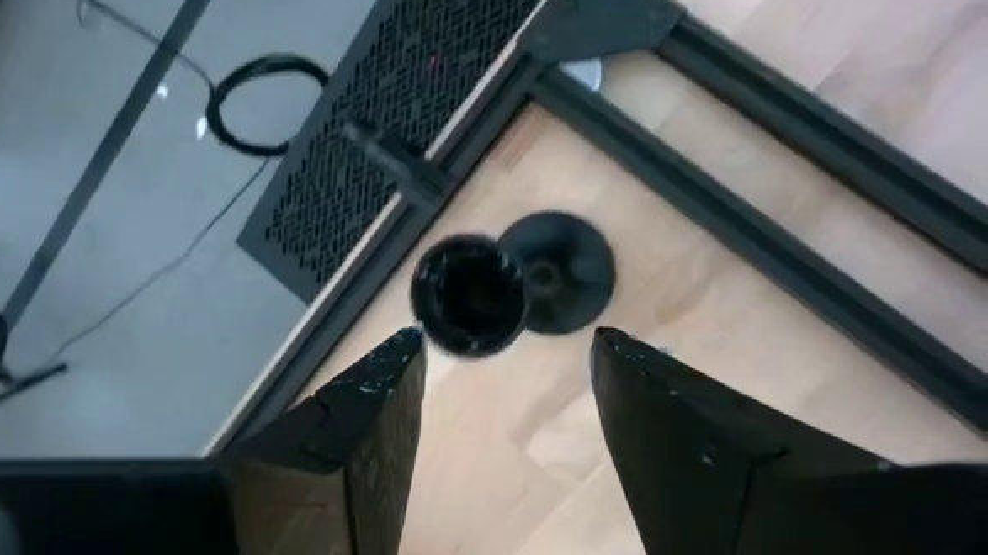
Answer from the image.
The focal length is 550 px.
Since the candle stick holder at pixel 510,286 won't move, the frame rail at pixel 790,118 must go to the left in the image to meet it.
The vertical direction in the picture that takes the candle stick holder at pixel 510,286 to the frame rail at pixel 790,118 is up.
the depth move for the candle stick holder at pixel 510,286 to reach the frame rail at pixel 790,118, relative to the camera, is farther
